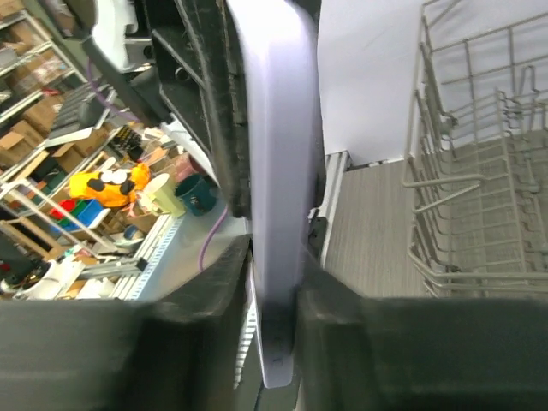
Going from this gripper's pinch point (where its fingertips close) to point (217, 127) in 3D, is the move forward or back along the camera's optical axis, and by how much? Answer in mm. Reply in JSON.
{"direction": "back", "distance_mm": 62}

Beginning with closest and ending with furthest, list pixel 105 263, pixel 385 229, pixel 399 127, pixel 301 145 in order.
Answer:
pixel 301 145
pixel 385 229
pixel 399 127
pixel 105 263

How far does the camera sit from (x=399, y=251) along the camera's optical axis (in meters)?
0.53

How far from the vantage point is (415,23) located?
0.56m

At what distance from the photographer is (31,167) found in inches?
115.96

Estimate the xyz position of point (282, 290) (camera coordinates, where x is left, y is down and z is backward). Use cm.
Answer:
(-0.2, 2.2, -8.8)

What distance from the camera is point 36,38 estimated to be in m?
3.34

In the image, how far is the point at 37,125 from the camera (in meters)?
3.22

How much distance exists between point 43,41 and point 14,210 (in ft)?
5.71

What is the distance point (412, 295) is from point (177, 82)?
1.434 feet

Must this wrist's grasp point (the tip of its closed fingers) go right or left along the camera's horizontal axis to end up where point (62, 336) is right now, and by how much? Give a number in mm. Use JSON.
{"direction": "left", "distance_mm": 18}

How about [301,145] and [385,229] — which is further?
[385,229]

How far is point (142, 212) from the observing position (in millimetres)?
2438

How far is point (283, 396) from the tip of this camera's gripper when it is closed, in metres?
0.38

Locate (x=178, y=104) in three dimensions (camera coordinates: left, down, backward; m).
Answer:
(0.038, -0.040, -0.133)

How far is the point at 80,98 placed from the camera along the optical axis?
0.72 meters

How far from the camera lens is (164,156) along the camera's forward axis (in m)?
2.75

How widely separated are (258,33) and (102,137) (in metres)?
4.04

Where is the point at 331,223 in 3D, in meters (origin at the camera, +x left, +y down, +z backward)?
(-0.108, 0.036, -0.644)

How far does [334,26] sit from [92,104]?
0.48m

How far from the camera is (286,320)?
9.7 centimetres

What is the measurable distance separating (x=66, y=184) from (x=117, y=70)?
10.316 ft

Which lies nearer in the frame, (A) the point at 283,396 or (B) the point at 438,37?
(A) the point at 283,396

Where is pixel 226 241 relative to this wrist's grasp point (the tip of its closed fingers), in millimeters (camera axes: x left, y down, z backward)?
(108, 64, -615)

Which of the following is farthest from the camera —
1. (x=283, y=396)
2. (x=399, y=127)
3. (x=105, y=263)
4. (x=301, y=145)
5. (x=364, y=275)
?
(x=105, y=263)

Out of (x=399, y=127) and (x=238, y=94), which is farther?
(x=399, y=127)

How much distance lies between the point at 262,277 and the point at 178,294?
21 millimetres
